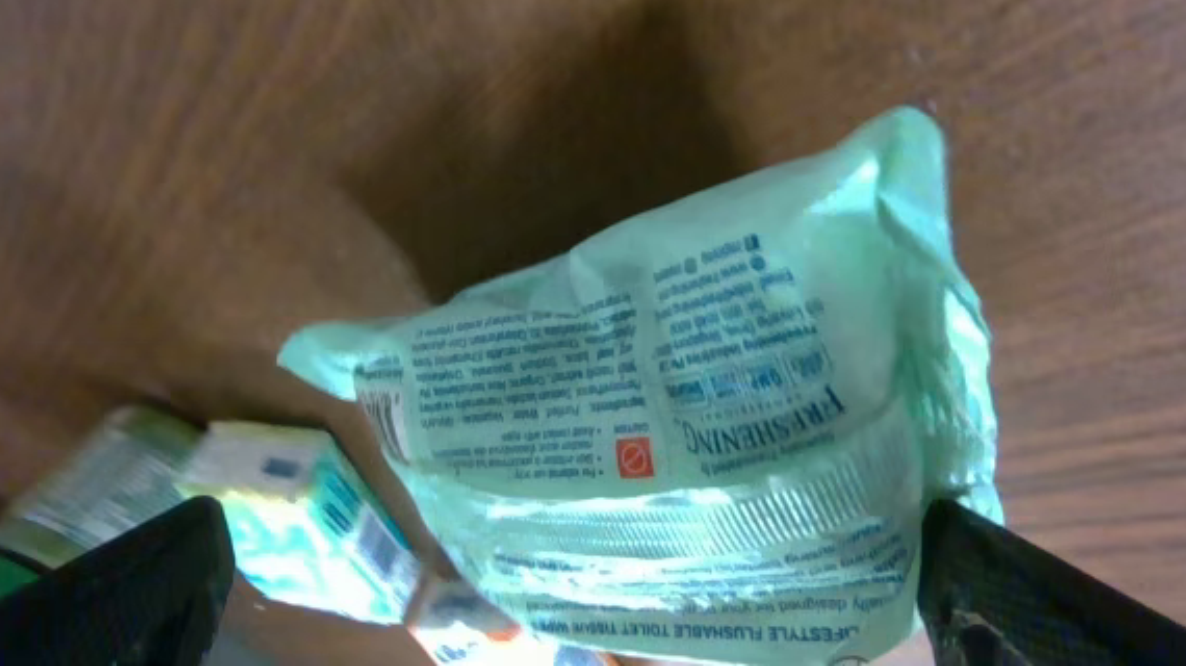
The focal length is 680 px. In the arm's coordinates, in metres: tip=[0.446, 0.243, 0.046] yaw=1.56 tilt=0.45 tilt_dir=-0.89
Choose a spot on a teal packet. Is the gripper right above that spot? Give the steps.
Teal packet: pixel (683, 415)
Spot straight below the gripper: (570, 519)
Offset right in the picture ≈ 0.012 m
Offset up in the picture ≈ 0.017 m
Picture right, in the arm's axes = (cos(yaw), sin(yaw)) = (cos(1.56), sin(1.56)) = (0.011, 1.000)
Picture up, in the arm's axes = (-sin(yaw), cos(yaw)) = (-1.000, 0.011)
Move = offset right × picture right + offset up × picture up = 0.012 × (0.011, 1.000) + 0.017 × (-1.000, 0.011) = (-0.017, 0.012) m
Goal = tip + move = (0.446, 0.243) + (-0.017, 0.012) = (0.429, 0.255) m
Length of the move = √((-0.017)² + 0.012²) = 0.021 m
Lined up (within 0.02 m)? 0.021 ≥ 0.02, so no
